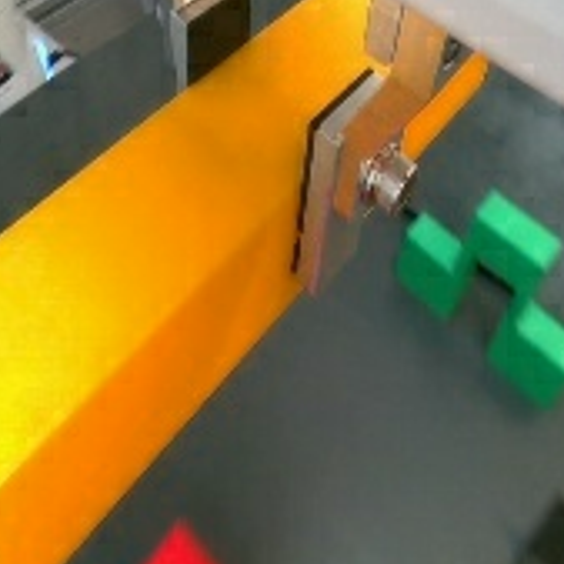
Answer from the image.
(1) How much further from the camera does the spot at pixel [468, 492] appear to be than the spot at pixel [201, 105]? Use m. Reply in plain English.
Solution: 0.284 m behind.
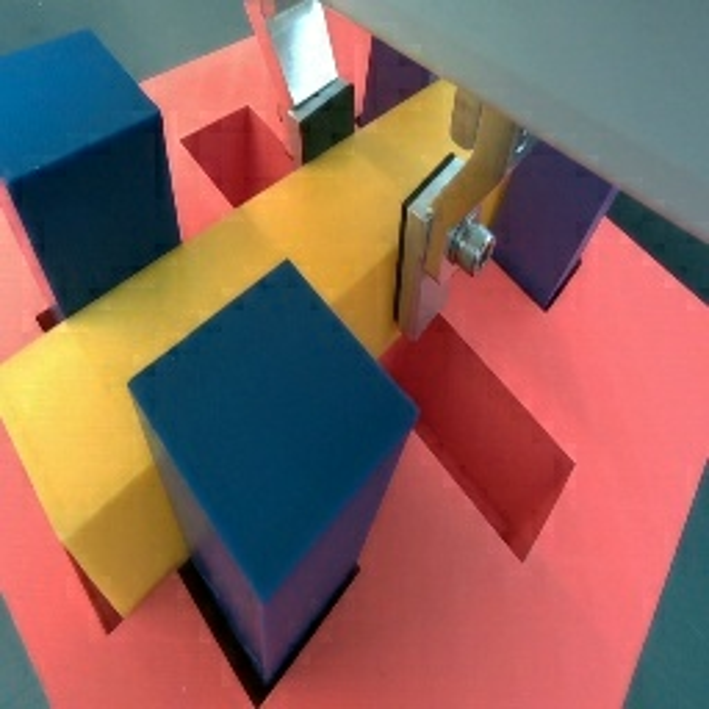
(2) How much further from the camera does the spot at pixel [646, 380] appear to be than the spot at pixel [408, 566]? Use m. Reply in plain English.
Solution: 0.042 m behind.
